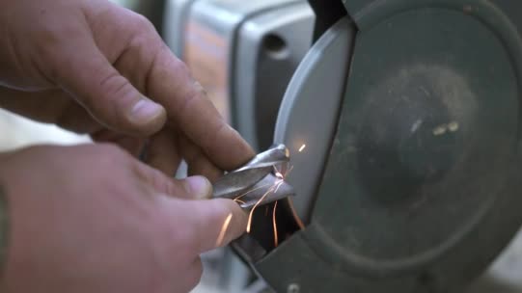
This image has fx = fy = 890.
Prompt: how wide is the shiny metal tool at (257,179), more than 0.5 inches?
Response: Yes

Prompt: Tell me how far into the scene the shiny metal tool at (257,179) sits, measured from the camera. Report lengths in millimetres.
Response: It's roughly 463 millimetres from the lens.

